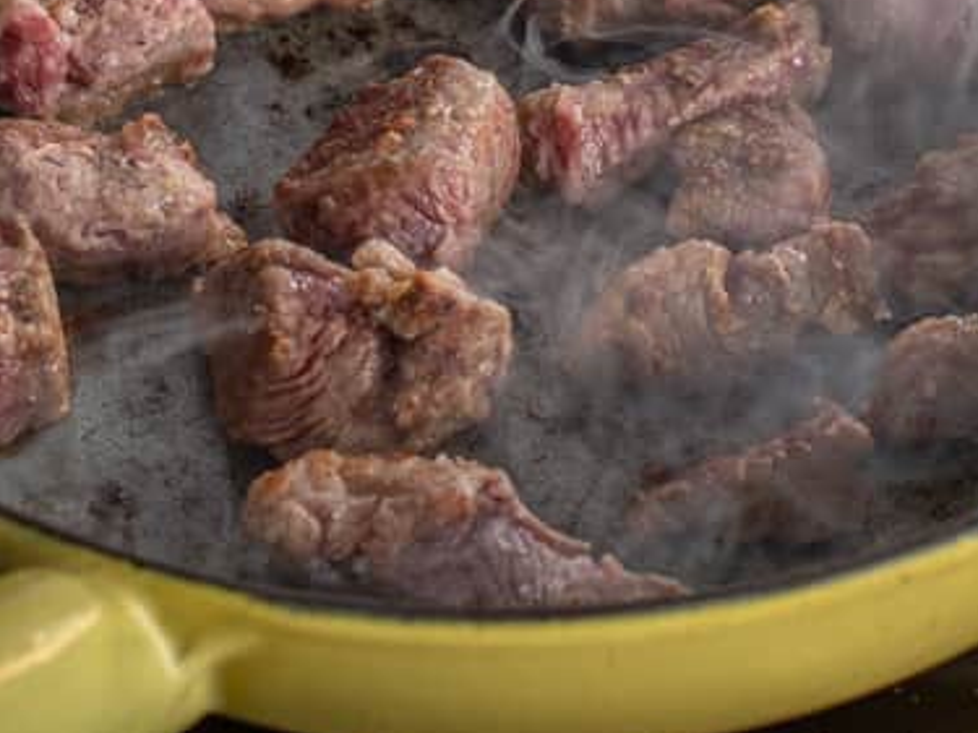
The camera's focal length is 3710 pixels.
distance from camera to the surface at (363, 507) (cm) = 55.1
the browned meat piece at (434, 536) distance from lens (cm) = 54.5
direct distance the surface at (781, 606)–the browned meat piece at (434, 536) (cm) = 7.2
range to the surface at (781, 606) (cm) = 49.1
